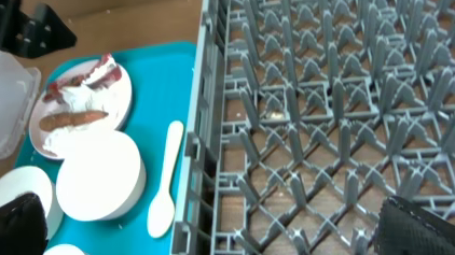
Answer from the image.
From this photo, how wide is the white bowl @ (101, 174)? 120 mm.
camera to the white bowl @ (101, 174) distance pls 473 mm.
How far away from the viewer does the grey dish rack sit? 418 mm.
